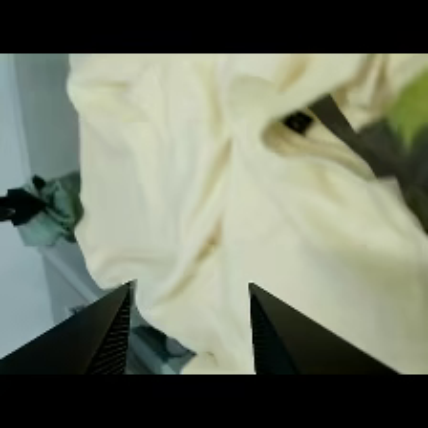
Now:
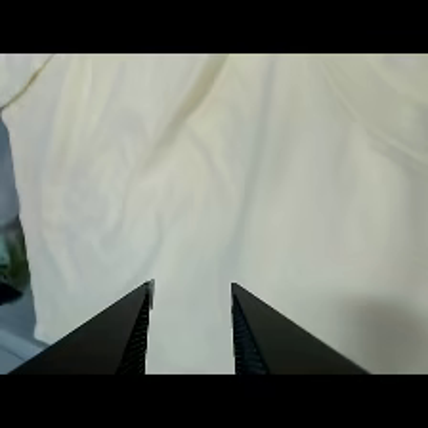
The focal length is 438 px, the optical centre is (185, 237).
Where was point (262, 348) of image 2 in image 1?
on the gripper
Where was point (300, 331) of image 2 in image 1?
on the gripper
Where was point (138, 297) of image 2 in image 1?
on the gripper
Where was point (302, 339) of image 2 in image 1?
on the gripper
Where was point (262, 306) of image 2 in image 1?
on the gripper
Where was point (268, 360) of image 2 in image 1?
on the gripper
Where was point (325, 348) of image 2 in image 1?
on the gripper
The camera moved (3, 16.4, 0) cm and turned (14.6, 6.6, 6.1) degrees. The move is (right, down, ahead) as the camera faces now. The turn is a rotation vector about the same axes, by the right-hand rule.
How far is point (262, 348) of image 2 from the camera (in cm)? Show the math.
In image 1: it moves with the camera, so can't triangulate
Depth by eye ≈ 11.7 cm
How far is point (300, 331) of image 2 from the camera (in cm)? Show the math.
In image 1: it moves with the camera, so can't triangulate
Depth by eye ≈ 12.2 cm
